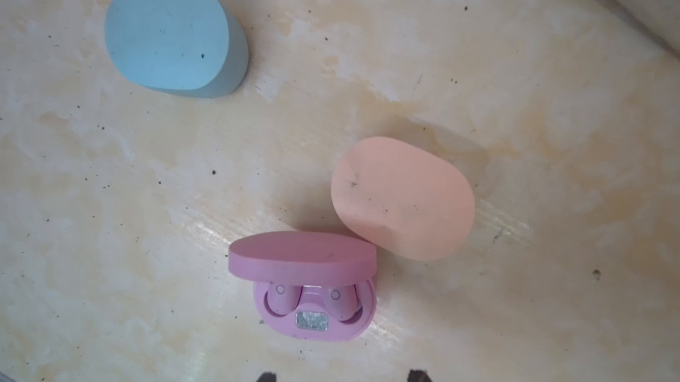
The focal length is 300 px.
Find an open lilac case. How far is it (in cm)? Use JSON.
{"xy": [326, 335], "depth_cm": 14.3}
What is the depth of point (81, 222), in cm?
17.6
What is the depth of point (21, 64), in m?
0.167
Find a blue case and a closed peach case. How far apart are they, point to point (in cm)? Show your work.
Blue case: pixel (175, 38), depth ≈ 12.7 cm
Closed peach case: pixel (402, 199), depth ≈ 12.0 cm
Gap across the image ≈ 11.5 cm
Depth gap = 12.7 − 12.0 = 0.7 cm
Total distance = √(gap across the image² + depth gap²) = √(11.5² + 0.7²) = 11.5 cm
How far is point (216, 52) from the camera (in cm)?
12.6
